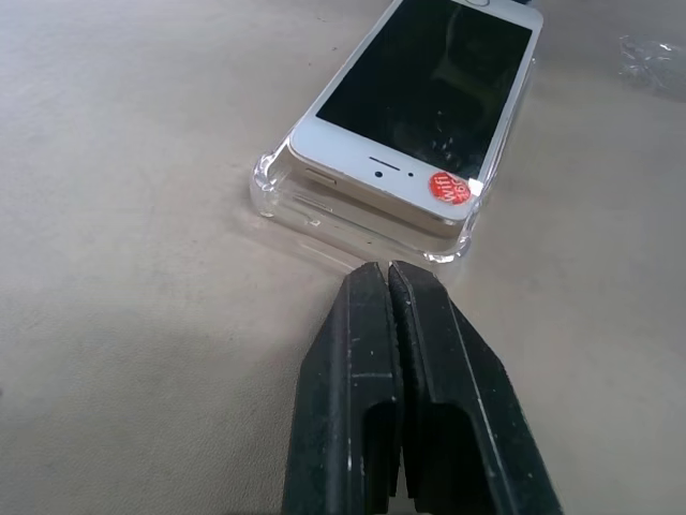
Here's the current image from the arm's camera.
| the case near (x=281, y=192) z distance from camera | 11.1 centimetres. |
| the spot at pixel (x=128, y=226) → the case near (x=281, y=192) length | 4.0 centimetres. |
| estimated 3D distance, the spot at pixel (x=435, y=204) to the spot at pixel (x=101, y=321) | 8.2 centimetres. |
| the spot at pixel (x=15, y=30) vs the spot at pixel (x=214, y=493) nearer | The spot at pixel (x=214, y=493). |
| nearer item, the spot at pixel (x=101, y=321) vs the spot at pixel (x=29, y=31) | The spot at pixel (x=101, y=321). |
